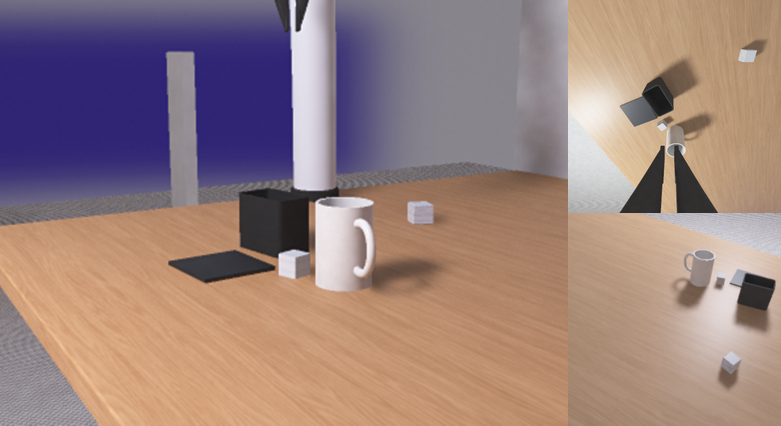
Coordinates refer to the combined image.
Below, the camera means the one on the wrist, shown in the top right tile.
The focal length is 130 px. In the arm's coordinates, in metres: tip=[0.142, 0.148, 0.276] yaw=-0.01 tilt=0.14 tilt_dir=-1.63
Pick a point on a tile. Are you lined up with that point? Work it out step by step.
Tile: at (638, 111)
Where the gripper would land: (671, 79)
Error right in the image ≈ -0.117 m
Error up in the image ≈ -0.120 m
Image right, in the arm's axes = (cos(yaw), sin(yaw)) = (cos(-0.01), sin(-0.01)) = (1.000, -0.010)
Image up, in the arm's axes = (-sin(yaw), cos(yaw)) = (0.010, 1.000)
Move = error right × image right + error up × image up = -0.117 × (1.000, -0.010) + (-0.120) × (0.010, 1.000) = (-0.118, -0.119) m
Goal = tip + move = (0.142, 0.148) + (-0.118, -0.119) = (0.024, 0.029) m
Distance to move = √((-0.118)² + (-0.119)²) = 0.168 m
Lined up (within 0.02 m)? 0.168 ≥ 0.02, so no
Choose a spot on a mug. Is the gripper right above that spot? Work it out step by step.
Mug: at (675, 139)
Where the gripper would land: (671, 79)
Error right in the image ≈ 0.018 m
Error up in the image ≈ -0.185 m
Image right, in the arm's axes = (cos(yaw), sin(yaw)) = (cos(-0.01), sin(-0.01)) = (1.000, -0.010)
Image up, in the arm's axes = (-sin(yaw), cos(yaw)) = (0.010, 1.000)
Move = error right × image right + error up × image up = 0.018 × (1.000, -0.010) + (-0.185) × (0.010, 1.000) = (0.016, -0.185) m
Goal = tip + move = (0.142, 0.148) + (0.016, -0.185) = (0.158, -0.037) m
Distance to move = √(0.016² + (-0.185)²) = 0.186 m
Lined up (within 0.02 m)? 0.186 ≥ 0.02, so no
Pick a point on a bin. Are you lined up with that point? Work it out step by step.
Bin: at (658, 97)
Where the gripper would land: (671, 79)
Error right in the image ≈ -0.041 m
Error up in the image ≈ -0.062 m
Image right, in the arm's axes = (cos(yaw), sin(yaw)) = (cos(-0.01), sin(-0.01)) = (1.000, -0.010)
Image up, in the arm's axes = (-sin(yaw), cos(yaw)) = (0.010, 1.000)
Move = error right × image right + error up × image up = -0.041 × (1.000, -0.010) + (-0.062) × (0.010, 1.000) = (-0.042, -0.062) m
Goal = tip + move = (0.142, 0.148) + (-0.042, -0.062) = (0.100, 0.086) m
Distance to move = √((-0.042)² + (-0.062)²) = 0.075 m
Lined up (within 0.02 m)? 0.075 ≥ 0.02, so no
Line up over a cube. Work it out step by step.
Cube: at (662, 125)
Where the gripper would land: (671, 79)
Error right in the image ≈ -0.029 m
Error up in the image ≈ -0.162 m
Image right, in the arm's axes = (cos(yaw), sin(yaw)) = (cos(-0.01), sin(-0.01)) = (1.000, -0.010)
Image up, in the arm's axes = (-sin(yaw), cos(yaw)) = (0.010, 1.000)
Move = error right × image right + error up × image up = -0.029 × (1.000, -0.010) + (-0.162) × (0.010, 1.000) = (-0.031, -0.162) m
Goal = tip + move = (0.142, 0.148) + (-0.031, -0.162) = (0.111, -0.014) m
Distance to move = √((-0.031)² + (-0.162)²) = 0.165 m
Already lined up (within 0.02 m)? 0.165 ≥ 0.02, so no
